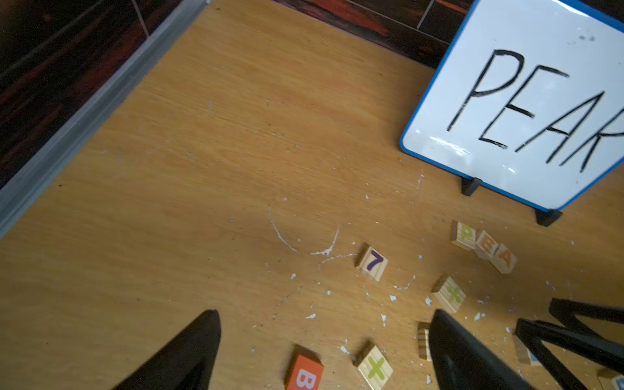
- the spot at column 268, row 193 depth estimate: 29.1 cm
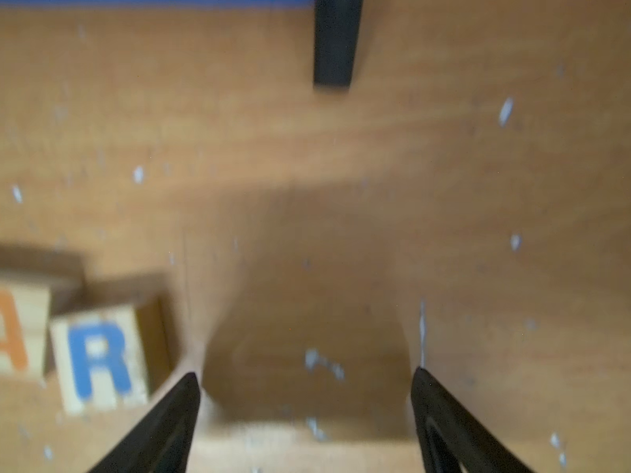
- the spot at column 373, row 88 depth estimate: 9.9 cm
